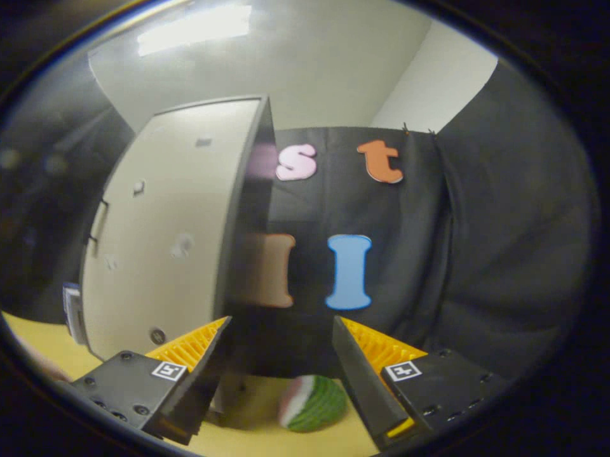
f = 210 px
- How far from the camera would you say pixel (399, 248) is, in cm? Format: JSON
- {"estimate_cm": 72.9}
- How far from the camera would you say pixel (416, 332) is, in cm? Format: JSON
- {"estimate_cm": 63.3}
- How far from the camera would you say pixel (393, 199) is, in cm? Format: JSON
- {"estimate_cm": 79.4}
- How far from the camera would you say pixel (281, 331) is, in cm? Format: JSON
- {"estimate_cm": 72.0}
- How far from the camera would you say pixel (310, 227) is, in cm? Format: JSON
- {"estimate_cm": 80.8}
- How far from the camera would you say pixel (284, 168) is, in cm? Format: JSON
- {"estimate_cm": 87.9}
